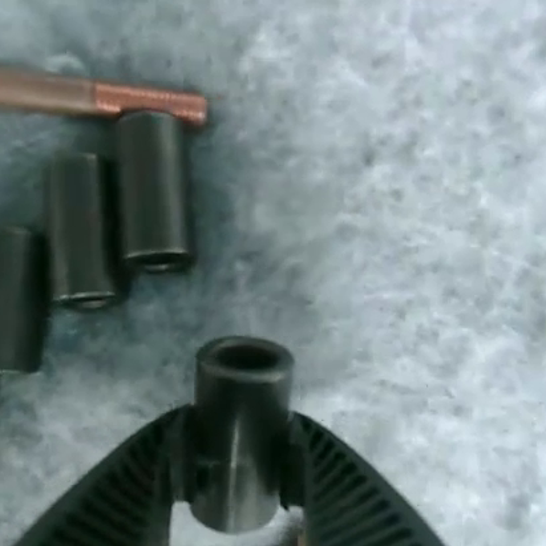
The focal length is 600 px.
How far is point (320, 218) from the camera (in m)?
0.148
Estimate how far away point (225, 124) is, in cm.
14.8
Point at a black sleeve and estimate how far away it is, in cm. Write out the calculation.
Pixel: (243, 393)
Endpoints: (223, 531), (248, 338)
Apparent size = sqrt((248 - 223)^2 + (531 - 338)^2) = 195 px
Real size ≈ 3.8 cm
Distance = focal length * real size / apparent size = 600 * 3.8 / 195 = 11.7 cm
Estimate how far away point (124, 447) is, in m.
0.109
